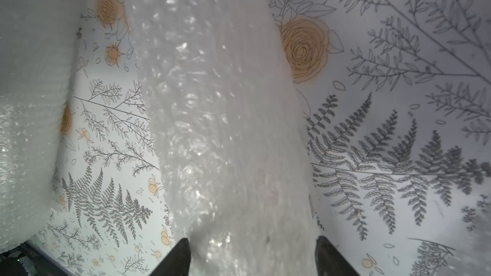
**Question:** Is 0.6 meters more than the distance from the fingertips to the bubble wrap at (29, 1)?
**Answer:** Yes

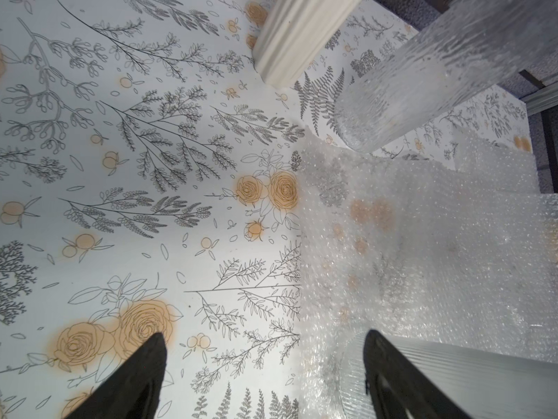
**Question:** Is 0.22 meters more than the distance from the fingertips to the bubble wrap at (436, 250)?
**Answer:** No

